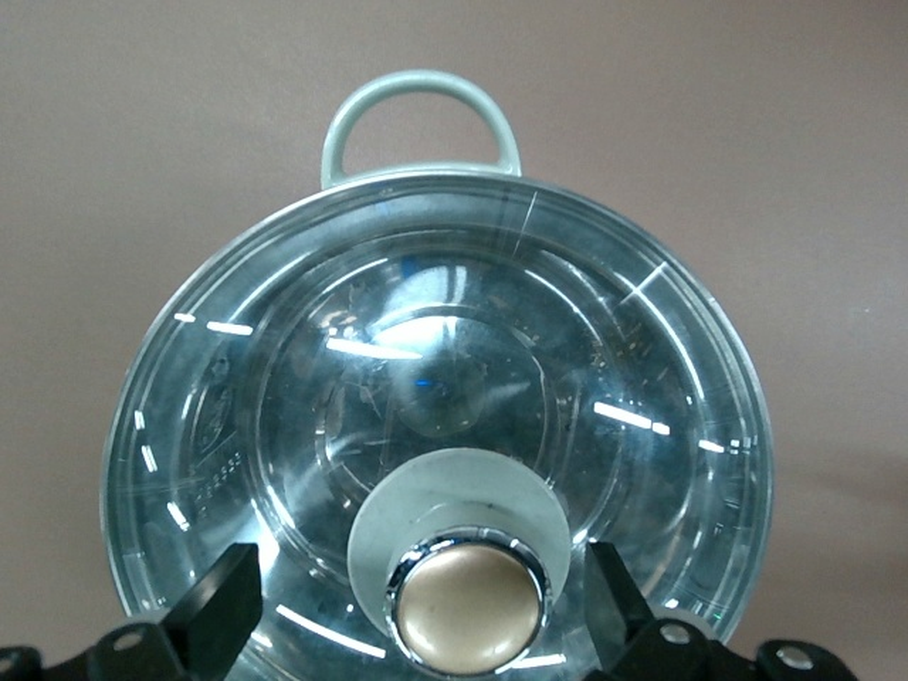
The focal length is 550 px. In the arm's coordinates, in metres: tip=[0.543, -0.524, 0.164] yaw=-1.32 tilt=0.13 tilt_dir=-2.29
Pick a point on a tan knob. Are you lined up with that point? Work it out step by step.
Tan knob: pixel (468, 603)
Spot straight below the gripper: (423, 554)
Gap right in the image ~ 0.011 m
Gap up in the image ~ 0.003 m
Image right, in the arm's axes = (cos(yaw), sin(yaw)) = (cos(-1.32), sin(-1.32)) = (0.248, -0.969)
Image up, in the arm's axes = (-sin(yaw), cos(yaw)) = (0.969, 0.248)
Move = gap right * image right + gap up * image up = 0.011 * (0.248, -0.969) + 0.003 * (0.969, 0.248) = (0.006, -0.010) m
Target = tip + move = (0.543, -0.524) + (0.006, -0.010) = (0.549, -0.534) m
Distance to move = sqrt(0.006**2 + (-0.010)**2) = 0.012 m
Lined up (within 0.02 m)? 0.012 < 0.02, so yes
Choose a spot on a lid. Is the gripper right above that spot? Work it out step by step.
Lid: pixel (634, 403)
Spot straight below the gripper: (423, 554)
Gap right in the image ~ 0.082 m
Gap up in the image ~ 0.030 m
Image right, in the arm's axes = (cos(yaw), sin(yaw)) = (cos(-1.32), sin(-1.32)) = (0.248, -0.969)
Image up, in the arm's axes = (-sin(yaw), cos(yaw)) = (0.969, 0.248)
Move = gap right * image right + gap up * image up = 0.082 * (0.248, -0.969) + 0.030 * (0.969, 0.248) = (0.049, -0.072) m
Target = tip + move = (0.543, -0.524) + (0.049, -0.072) = (0.592, -0.596) m
Distance to move = sqrt(0.049**2 + (-0.072)**2) = 0.087 m
Lined up (within 0.02 m)? 0.087 >= 0.02, so no
